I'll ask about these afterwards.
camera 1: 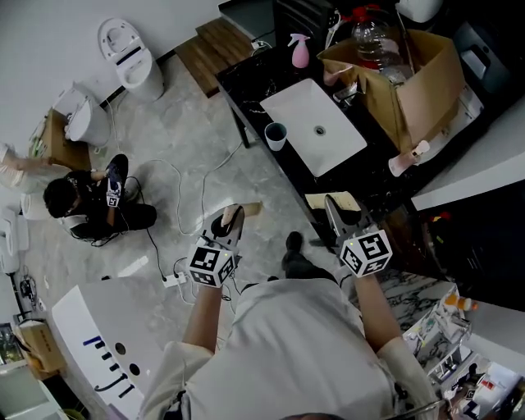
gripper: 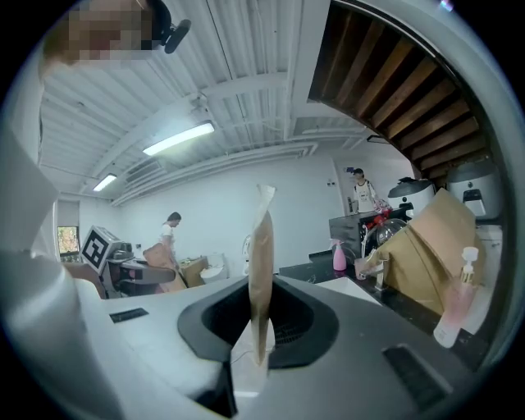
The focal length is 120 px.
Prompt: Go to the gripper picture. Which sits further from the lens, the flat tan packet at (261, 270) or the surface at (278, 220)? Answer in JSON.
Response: {"estimate": "surface at (278, 220)"}

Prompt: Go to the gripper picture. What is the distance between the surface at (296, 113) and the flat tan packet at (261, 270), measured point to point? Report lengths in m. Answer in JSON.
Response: {"estimate_m": 2.12}

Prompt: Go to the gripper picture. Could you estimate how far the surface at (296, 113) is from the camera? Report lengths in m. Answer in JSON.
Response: {"estimate_m": 1.50}

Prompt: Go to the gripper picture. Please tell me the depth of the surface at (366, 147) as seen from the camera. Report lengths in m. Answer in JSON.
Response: {"estimate_m": 2.54}

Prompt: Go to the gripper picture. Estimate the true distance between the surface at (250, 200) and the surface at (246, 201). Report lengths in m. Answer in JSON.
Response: {"estimate_m": 0.09}

